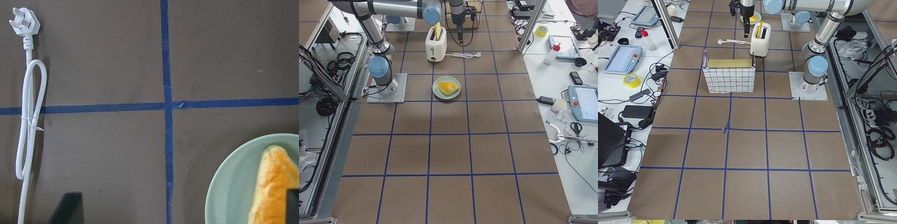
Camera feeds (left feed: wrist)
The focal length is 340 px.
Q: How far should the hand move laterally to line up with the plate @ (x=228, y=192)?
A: Right by 3.2 inches.
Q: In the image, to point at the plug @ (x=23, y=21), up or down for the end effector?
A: Up.
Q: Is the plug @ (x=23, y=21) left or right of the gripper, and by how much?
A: Left by 7.4 inches.
